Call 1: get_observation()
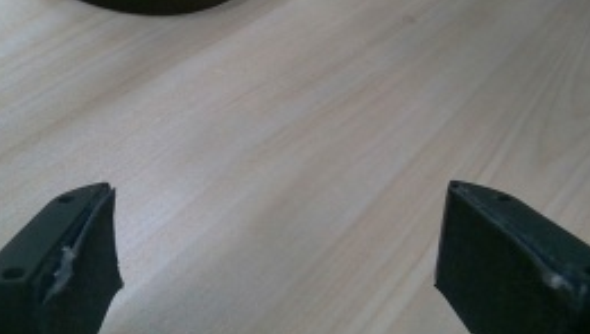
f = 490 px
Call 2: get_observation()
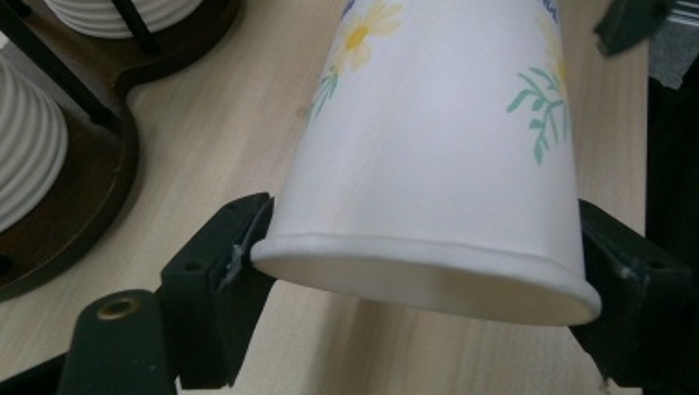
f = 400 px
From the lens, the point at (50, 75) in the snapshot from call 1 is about 15 cm away.
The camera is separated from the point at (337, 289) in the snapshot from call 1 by 14 cm.
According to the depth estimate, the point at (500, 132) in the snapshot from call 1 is 21 cm from the camera.
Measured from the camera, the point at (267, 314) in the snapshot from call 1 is 13 cm away.
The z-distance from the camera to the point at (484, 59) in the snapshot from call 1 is 23 cm.
